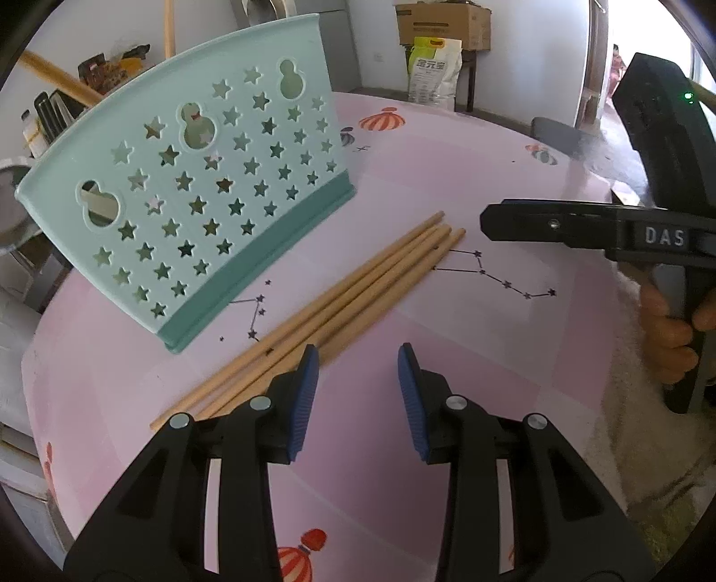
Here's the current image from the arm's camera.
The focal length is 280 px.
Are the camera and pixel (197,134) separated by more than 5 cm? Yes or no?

yes

